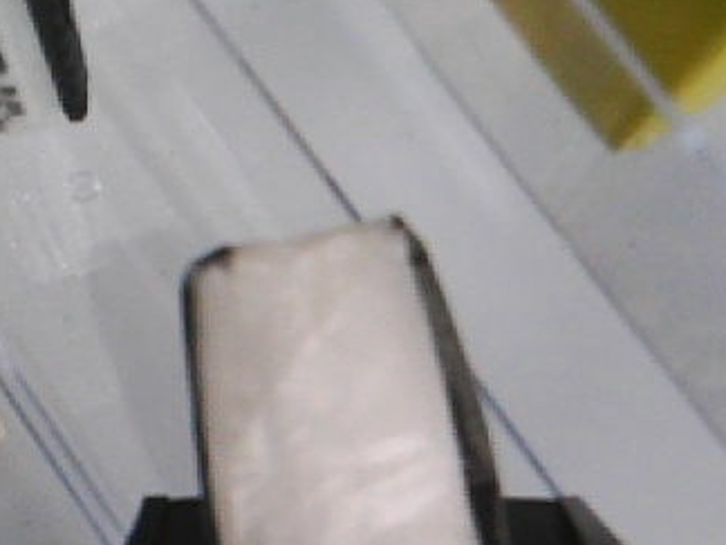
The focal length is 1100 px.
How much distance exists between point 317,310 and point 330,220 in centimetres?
17.9

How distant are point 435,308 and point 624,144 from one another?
38mm

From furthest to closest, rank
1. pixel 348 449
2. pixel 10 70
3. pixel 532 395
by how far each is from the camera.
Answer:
pixel 532 395 > pixel 10 70 > pixel 348 449

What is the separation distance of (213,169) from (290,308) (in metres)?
0.181

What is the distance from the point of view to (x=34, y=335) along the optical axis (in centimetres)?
25.1

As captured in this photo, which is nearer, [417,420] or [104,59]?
[417,420]

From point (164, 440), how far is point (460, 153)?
0.348 ft

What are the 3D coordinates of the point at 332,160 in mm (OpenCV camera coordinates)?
(-8, -29, 282)

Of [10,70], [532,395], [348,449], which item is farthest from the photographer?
[532,395]

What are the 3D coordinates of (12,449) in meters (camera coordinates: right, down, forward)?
(-0.078, 0.039, 0.244)

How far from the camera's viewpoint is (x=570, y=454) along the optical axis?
268 mm

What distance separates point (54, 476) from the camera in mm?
244

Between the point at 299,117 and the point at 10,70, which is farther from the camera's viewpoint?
the point at 299,117

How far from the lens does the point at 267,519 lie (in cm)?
9.1

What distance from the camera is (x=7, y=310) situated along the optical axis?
251mm

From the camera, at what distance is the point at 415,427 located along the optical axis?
0.095 metres

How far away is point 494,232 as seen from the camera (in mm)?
283

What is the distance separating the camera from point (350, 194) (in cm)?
27.9

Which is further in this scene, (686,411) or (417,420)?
(686,411)

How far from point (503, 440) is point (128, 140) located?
11.7cm

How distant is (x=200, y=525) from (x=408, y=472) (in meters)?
0.027

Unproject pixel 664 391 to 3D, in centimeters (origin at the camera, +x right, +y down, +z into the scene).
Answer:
(7.5, 3.0, 27.8)

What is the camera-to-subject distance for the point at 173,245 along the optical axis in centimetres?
26.5
